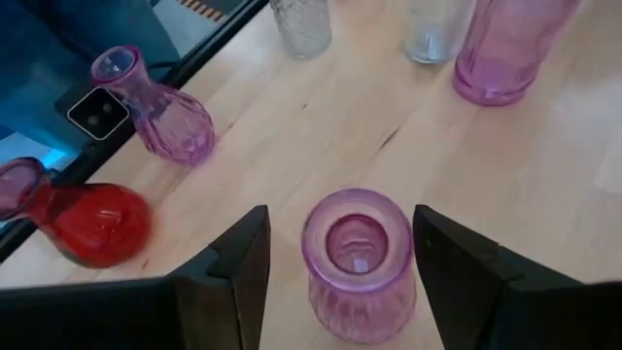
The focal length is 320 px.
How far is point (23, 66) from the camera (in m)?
0.417
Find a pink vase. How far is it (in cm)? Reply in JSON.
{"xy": [515, 29], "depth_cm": 22.3}
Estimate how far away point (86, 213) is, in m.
0.227
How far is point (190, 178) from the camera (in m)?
0.296
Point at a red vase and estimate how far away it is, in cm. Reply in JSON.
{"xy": [91, 217], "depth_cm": 23.0}
